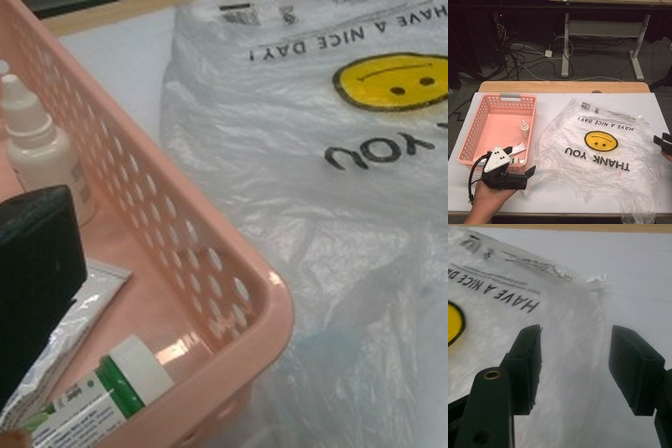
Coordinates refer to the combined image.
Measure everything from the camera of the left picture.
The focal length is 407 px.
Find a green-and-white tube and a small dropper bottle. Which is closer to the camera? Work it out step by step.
Green-and-white tube: at (101, 392), depth ≈ 13.4 cm
Small dropper bottle: at (41, 148), depth ≈ 19.1 cm
Comparison: 13.4 < 19.1
Closer to the camera: green-and-white tube
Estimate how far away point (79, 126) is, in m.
0.219
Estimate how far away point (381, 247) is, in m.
0.228
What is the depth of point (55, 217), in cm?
7.5
